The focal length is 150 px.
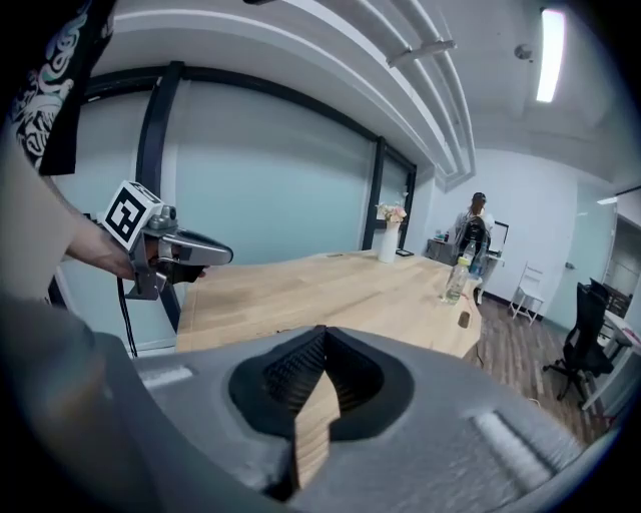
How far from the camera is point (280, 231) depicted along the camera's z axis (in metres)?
1.08

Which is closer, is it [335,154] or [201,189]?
[201,189]

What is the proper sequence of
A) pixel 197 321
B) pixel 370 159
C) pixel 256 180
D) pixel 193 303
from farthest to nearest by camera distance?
pixel 370 159 > pixel 256 180 > pixel 193 303 > pixel 197 321

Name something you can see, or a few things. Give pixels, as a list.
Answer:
- clear plastic bottle (457, 278)

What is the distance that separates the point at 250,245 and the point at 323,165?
2.736 feet

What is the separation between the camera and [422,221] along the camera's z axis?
200.7 centimetres

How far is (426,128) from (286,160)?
1565 millimetres

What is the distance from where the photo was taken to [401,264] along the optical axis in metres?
0.87

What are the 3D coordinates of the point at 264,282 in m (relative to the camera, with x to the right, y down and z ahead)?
(-0.207, 0.103, 0.513)

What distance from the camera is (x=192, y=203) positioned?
68.8 cm

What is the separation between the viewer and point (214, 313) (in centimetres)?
32.2

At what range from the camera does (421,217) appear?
2.01 metres

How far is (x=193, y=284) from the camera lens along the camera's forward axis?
0.42m

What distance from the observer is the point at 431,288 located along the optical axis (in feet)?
1.91

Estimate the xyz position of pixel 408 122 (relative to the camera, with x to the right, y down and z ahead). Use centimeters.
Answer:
(84.9, -130.1, 110.8)

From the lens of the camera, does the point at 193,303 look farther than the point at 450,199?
No

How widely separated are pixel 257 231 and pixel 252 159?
1.551 feet

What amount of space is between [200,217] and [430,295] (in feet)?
4.03
